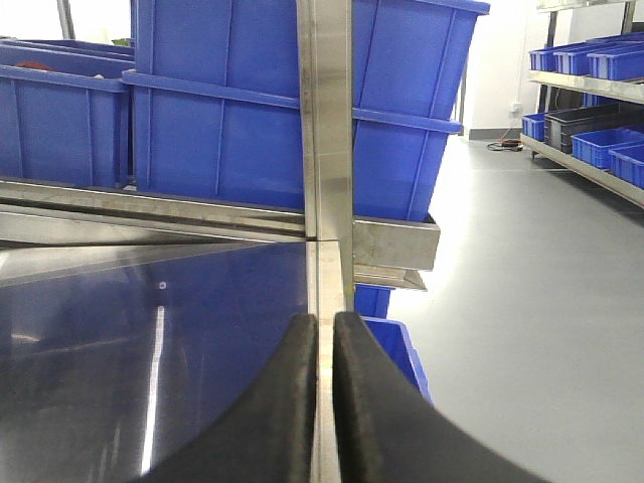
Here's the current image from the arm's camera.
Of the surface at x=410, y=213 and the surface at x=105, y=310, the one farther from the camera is the surface at x=410, y=213.
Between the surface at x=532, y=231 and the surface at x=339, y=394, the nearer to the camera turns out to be the surface at x=339, y=394.
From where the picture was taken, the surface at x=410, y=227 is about 72 centimetres away.
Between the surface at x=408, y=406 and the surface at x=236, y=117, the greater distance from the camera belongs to the surface at x=236, y=117.
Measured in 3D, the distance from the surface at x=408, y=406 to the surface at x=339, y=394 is 2 centimetres.
